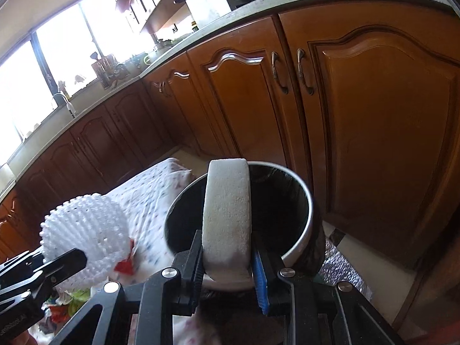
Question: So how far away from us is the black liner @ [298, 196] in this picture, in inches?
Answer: The depth is 10.2 in.

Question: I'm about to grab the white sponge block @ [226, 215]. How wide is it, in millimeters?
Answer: Around 28 mm, I'd say.

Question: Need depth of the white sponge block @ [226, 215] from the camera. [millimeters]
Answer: 112 mm from the camera.

